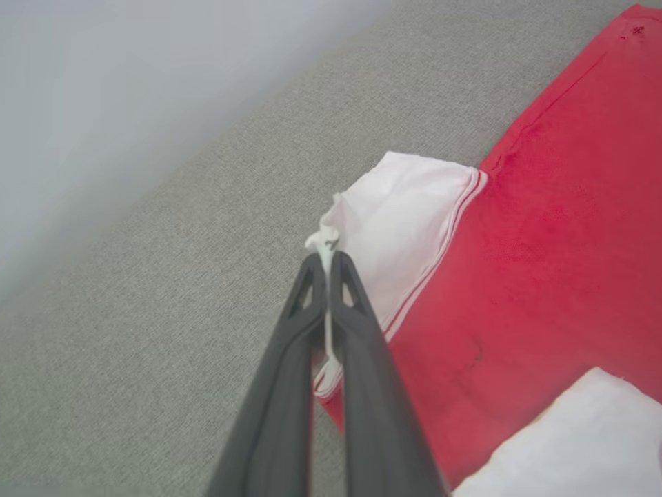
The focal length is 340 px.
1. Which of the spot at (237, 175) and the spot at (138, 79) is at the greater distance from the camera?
the spot at (138, 79)
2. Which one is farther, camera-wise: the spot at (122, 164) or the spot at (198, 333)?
the spot at (122, 164)
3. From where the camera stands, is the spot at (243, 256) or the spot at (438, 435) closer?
the spot at (438, 435)
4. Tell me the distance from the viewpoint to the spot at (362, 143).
around 11.7 inches
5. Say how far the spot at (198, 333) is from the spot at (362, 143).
around 8.0 inches
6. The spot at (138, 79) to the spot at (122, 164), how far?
around 4.5 inches
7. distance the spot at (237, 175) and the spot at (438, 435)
around 10.2 inches
